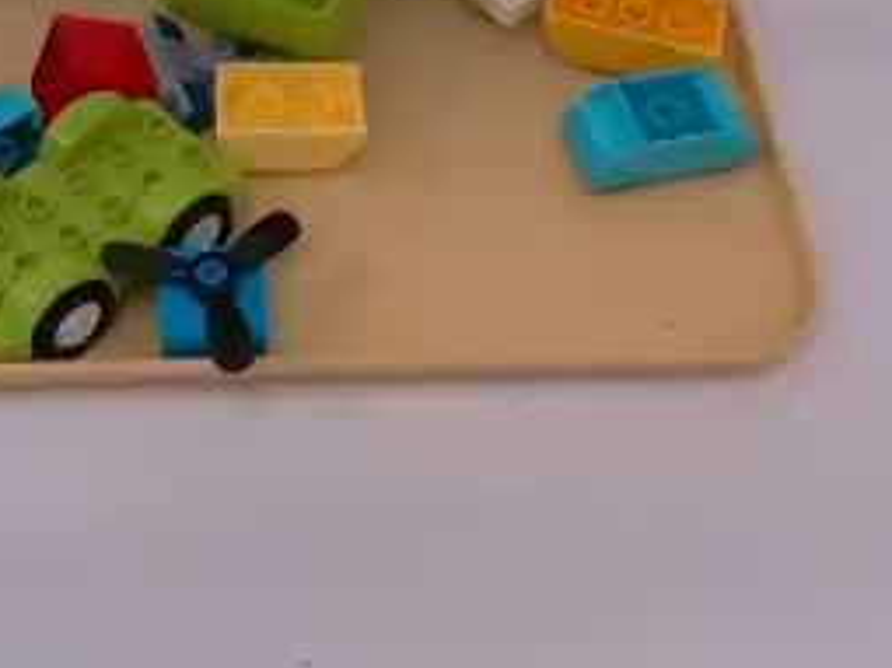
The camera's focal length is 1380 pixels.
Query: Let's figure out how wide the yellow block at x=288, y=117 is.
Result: About 4.8 cm
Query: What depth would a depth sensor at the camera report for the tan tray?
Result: About 45.5 cm
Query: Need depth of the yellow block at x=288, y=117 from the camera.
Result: About 45.3 cm
